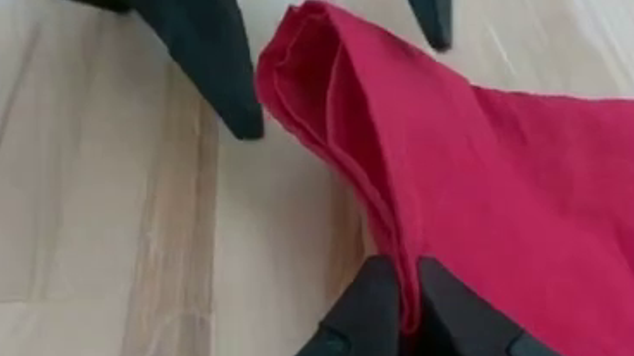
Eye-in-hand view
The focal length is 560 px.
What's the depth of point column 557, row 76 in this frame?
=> 8.8 in.
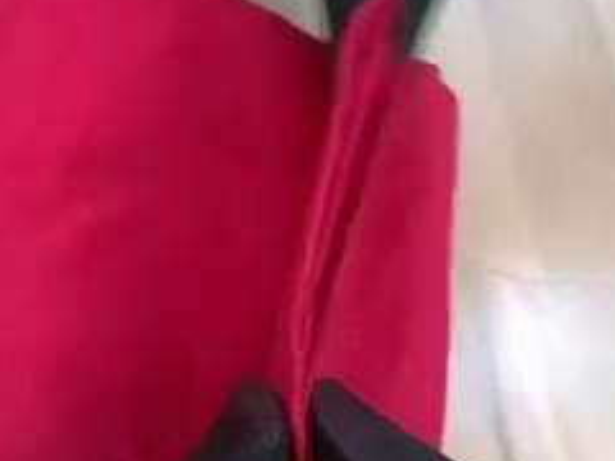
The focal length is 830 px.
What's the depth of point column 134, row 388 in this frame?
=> 4.5 in.
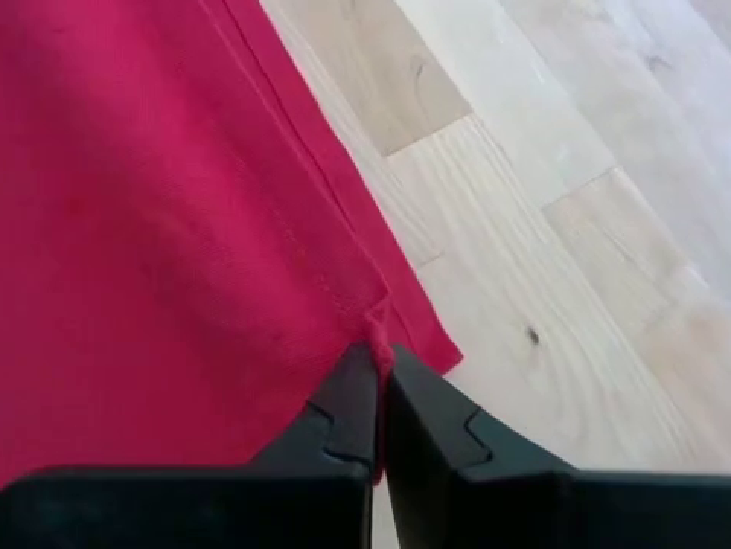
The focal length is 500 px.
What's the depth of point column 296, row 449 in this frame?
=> 2.4 in.
